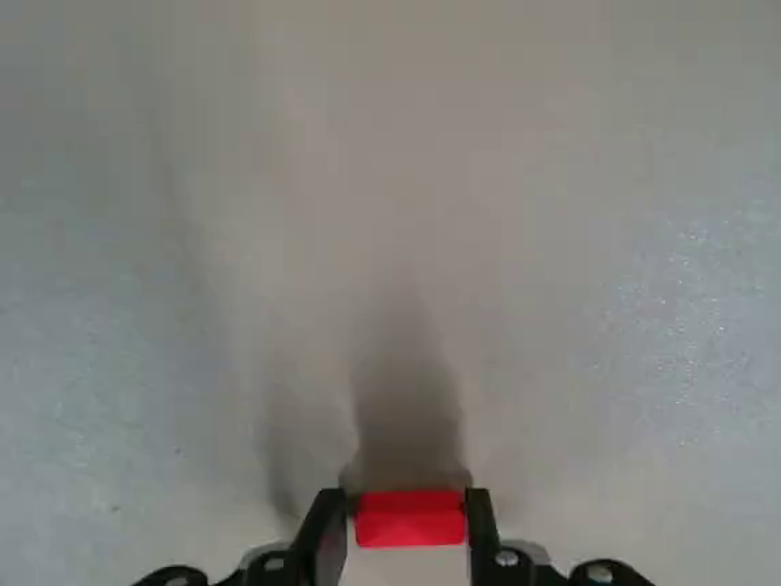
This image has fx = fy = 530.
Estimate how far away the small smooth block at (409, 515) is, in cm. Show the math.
True size ≈ 1.6 cm
Edges: (409, 491), (411, 548)
Size in the image = √((411 − 409)² + (548 − 491)²) = 57 px
Depth = focal length × true size ÷ size in the image = 530 × 1.6 ÷ 57 = 14.9 cm
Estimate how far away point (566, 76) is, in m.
0.14
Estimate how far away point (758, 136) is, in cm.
14.1
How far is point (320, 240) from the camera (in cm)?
14.4
